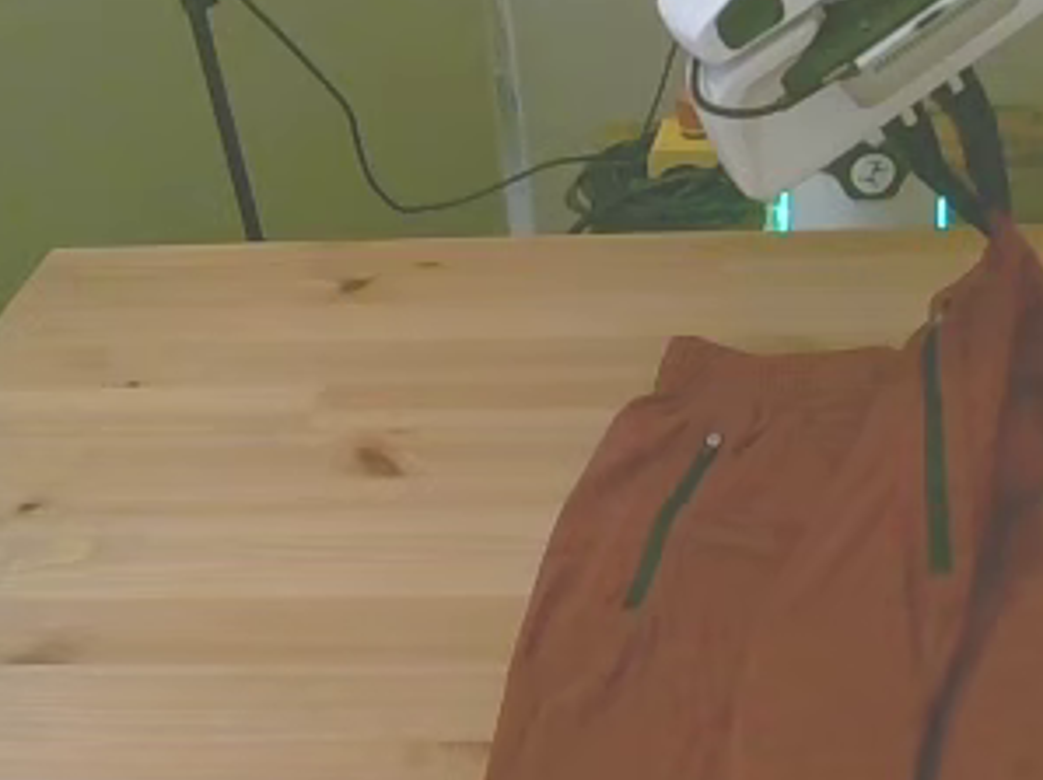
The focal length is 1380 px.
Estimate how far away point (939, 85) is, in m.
0.660
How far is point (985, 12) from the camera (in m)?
0.640
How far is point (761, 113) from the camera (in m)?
0.635
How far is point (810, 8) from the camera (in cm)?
61.4
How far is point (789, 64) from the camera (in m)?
0.630
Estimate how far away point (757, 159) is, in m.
0.644
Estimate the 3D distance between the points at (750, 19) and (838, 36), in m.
0.054
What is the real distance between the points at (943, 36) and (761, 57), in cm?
9.2
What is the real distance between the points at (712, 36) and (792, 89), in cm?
5.6
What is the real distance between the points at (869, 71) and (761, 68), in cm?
5.4
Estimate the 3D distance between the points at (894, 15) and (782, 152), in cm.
8.0
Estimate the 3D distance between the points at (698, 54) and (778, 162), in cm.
7.5
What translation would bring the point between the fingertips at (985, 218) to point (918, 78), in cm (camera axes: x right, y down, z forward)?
-4.7, -6.0, -6.9
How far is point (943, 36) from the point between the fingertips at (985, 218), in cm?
11.5
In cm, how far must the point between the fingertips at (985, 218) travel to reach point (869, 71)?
12.2
